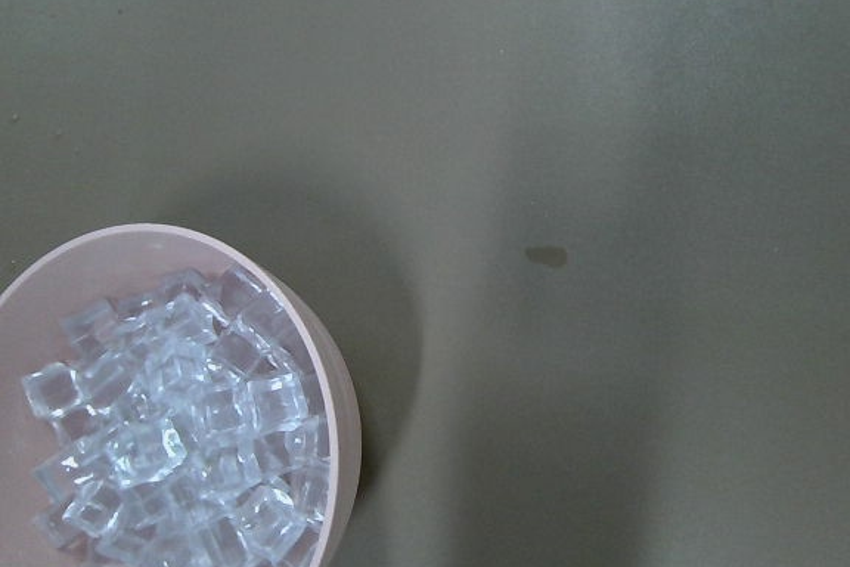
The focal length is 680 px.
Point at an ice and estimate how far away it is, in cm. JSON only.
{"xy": [50, 389], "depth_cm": 34.6}
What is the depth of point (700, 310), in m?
0.328
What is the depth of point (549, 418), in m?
0.339
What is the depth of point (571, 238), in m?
0.348
